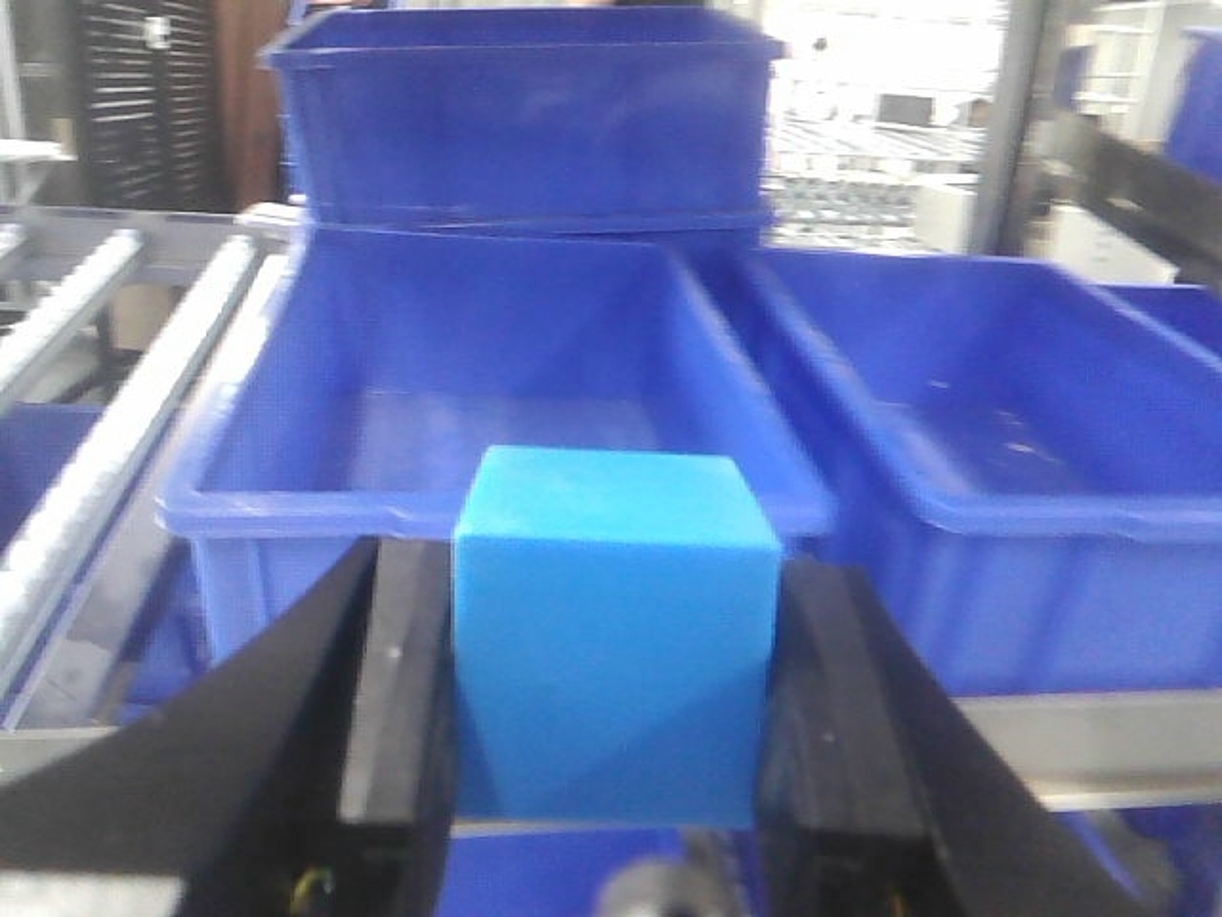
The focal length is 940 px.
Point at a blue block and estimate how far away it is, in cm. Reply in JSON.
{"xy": [615, 610], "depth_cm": 10.1}
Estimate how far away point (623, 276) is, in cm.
92.8
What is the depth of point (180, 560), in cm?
66.8
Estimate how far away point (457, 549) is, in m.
0.10
